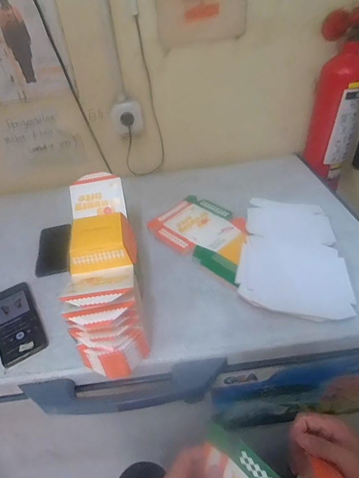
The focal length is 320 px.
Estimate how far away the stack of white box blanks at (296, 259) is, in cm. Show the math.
Edge pixels: (300, 203), (300, 317)
Actual size ≈ 23.1 cm
Apparent size = 317 − 203 = 114 px
Distance from the camera = focal length × actual size ÷ apparent size = 320 × 23.1 ÷ 114 = 64.8 cm
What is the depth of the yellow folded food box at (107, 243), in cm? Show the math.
Edge pixels: (69, 248), (137, 248)
Actual size ≈ 12.1 cm
Apparent size = 137 − 69 = 68 px
Distance from the camera = focal length × actual size ÷ apparent size = 320 × 12.1 ÷ 68 = 56.9 cm
